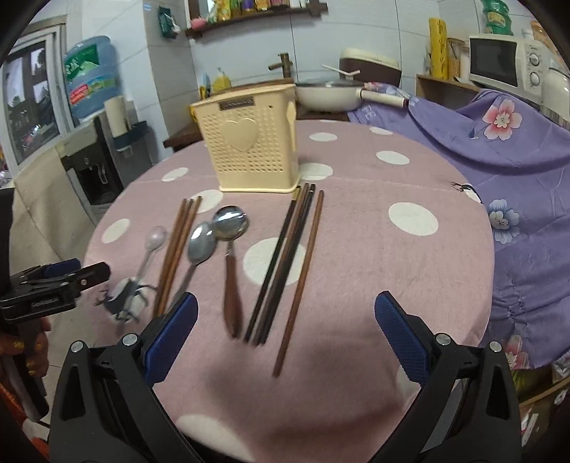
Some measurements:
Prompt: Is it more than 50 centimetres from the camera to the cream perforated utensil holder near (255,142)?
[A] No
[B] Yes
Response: [A]

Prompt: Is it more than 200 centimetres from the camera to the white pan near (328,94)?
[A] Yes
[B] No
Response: [B]

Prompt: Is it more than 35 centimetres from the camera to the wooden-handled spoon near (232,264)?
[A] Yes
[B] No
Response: [B]

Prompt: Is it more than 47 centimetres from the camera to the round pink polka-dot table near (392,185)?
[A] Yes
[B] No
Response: [B]

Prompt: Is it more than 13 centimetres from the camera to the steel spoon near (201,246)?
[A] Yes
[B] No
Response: [A]

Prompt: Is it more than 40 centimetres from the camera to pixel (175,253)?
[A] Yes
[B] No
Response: [B]

